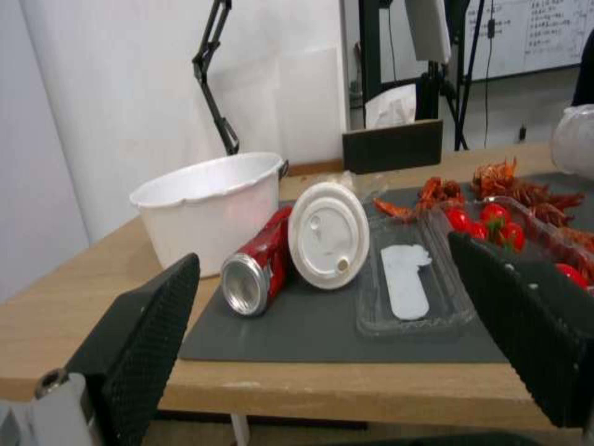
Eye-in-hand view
Looking from the camera, how much further away is the spot at pixel (29, 239) than the spot at pixel (228, 406)? Reply in plain English.
Looks like 0.600 metres.
Please report the distance between the lens and the spot at pixel (534, 250). Reply in plain English.
Maybe 0.327 metres.
What depth would a depth sensor at the camera report for the spot at pixel (477, 140)? Reply in plain English.
The camera is 2.679 metres from the spot at pixel (477, 140).
Next: the spot at pixel (146, 214) or the spot at pixel (510, 87), which is closer to the camera? Reply in plain English.
Looks like the spot at pixel (146, 214).
i need the depth for the spot at pixel (477, 188)
Reply in plain English.
Approximately 0.500 metres.
need distance the spot at pixel (228, 406) to the spot at pixel (146, 214)
Reply in plain English.
Best guess: 0.225 metres.
